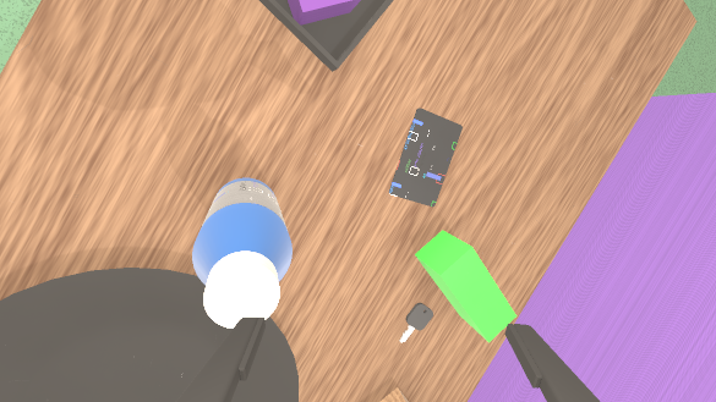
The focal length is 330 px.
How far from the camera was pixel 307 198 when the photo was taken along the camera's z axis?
29.3cm

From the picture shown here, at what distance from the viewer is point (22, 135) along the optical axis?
223 mm

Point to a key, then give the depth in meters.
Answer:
(416,319), 0.356 meters

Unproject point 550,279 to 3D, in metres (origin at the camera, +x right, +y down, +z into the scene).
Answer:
(0.332, 0.135, 0.565)

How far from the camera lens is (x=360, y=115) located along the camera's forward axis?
29.0cm

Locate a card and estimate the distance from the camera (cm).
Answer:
(425, 158), 31.8 cm

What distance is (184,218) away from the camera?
0.266m

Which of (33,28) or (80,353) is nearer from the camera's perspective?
(33,28)

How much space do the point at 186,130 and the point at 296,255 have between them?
0.452ft

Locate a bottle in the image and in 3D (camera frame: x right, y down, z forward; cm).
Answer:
(242, 236), at (-5.5, 1.7, 15.9)

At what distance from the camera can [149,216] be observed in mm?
258

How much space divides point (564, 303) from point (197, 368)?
0.528 m

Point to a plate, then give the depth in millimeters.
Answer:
[113, 348], 268 millimeters

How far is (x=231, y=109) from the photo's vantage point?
10.16 inches

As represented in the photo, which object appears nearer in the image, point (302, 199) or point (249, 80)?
point (249, 80)

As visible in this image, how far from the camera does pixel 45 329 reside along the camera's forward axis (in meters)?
0.244

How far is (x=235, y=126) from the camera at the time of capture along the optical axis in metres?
0.262

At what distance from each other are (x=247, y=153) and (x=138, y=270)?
0.117 m

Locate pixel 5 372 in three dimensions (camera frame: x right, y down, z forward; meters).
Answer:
(-0.255, 0.124, 0.244)

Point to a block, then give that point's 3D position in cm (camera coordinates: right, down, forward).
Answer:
(466, 284), at (10.2, 7.7, 30.6)

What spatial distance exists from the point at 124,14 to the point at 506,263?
1.372 feet
